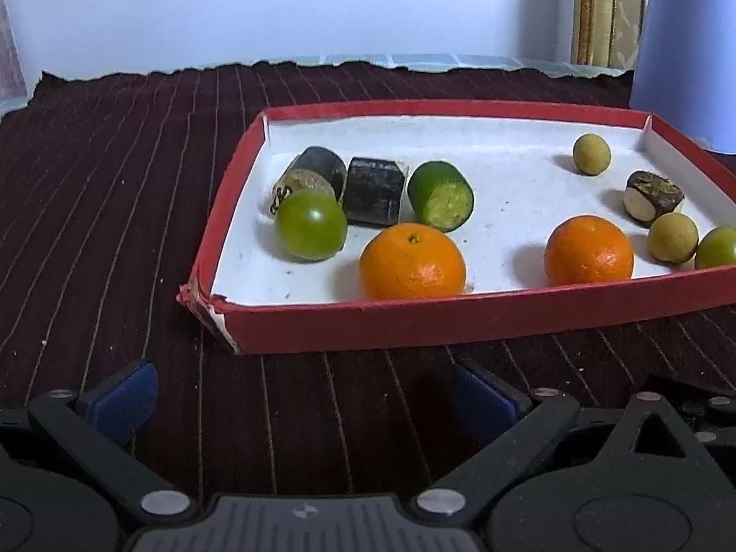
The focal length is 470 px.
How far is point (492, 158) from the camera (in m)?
0.306
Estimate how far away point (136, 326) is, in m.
0.202
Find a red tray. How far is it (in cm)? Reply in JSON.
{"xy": [505, 305], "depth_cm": 15.9}
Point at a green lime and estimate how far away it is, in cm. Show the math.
Pixel: (310, 223)
Edges: (275, 225), (346, 225)
Span in pixels = 346 - 275 = 71 px
Real span ≈ 3.4 cm
Distance = focal length * real span / span in pixels = 470 * 3.4 / 71 = 22.5 cm
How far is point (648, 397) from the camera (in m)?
0.077
